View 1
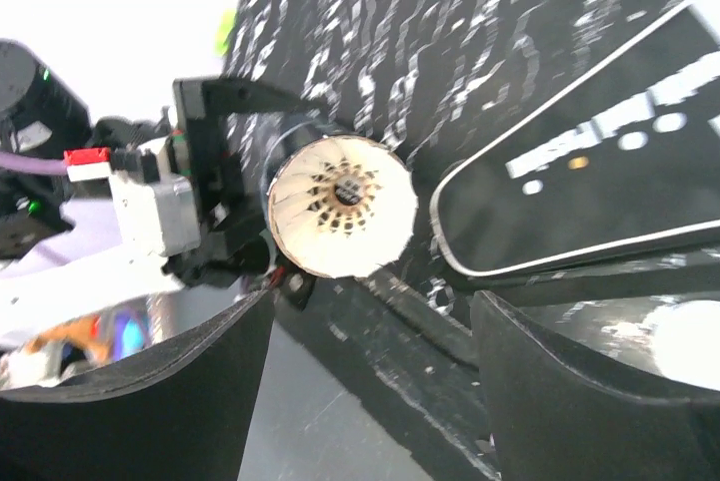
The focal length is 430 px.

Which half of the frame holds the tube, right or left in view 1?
left
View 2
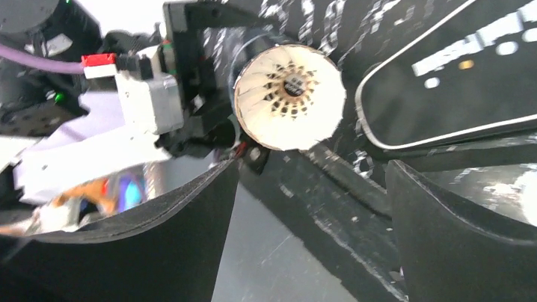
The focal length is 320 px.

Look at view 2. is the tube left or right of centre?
left
